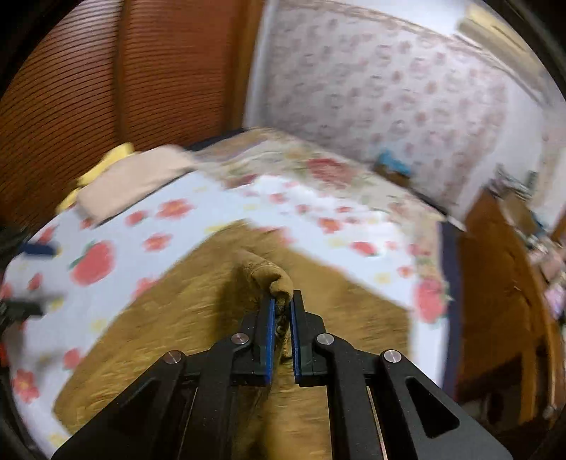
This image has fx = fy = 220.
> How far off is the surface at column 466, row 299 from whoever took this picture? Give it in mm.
1054
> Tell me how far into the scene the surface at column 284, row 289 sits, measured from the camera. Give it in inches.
4.6
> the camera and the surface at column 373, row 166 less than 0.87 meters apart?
no
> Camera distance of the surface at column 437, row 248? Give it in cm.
81.4
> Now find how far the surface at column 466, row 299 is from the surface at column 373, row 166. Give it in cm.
128.4
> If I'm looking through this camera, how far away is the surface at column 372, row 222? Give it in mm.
672
